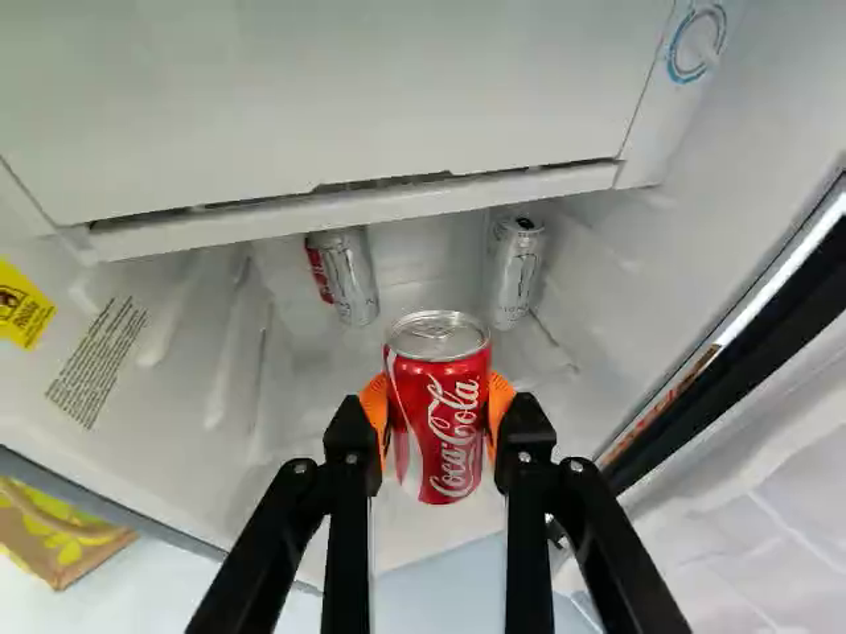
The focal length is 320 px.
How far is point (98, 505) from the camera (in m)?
0.180
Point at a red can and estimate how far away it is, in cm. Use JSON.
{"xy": [436, 349], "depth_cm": 16.0}
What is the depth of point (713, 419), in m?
0.257
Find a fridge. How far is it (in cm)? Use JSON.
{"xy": [180, 139], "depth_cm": 13.6}
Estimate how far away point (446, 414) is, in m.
0.162
